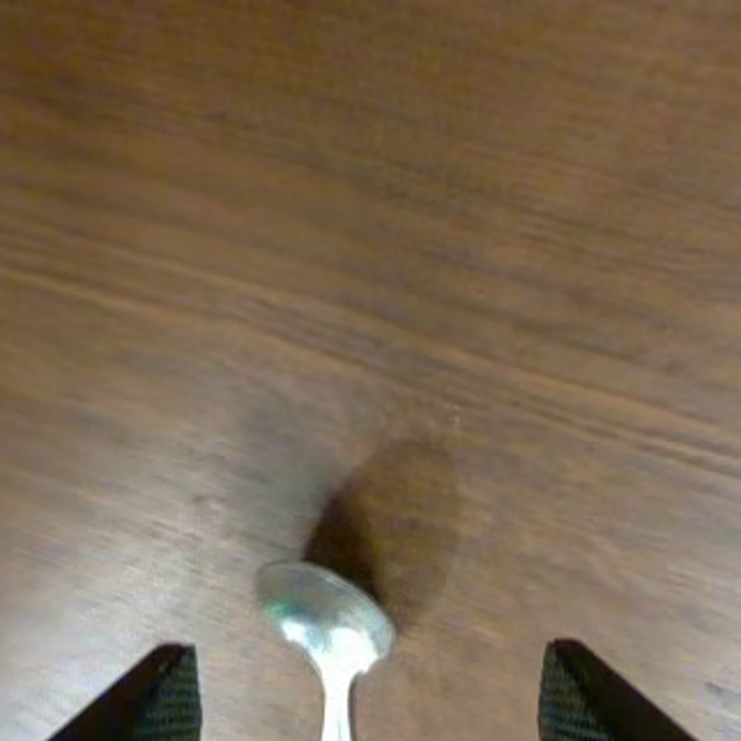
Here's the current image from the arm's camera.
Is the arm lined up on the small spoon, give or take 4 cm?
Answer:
yes
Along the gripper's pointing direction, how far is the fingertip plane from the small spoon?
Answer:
That'd be 4.2 cm.
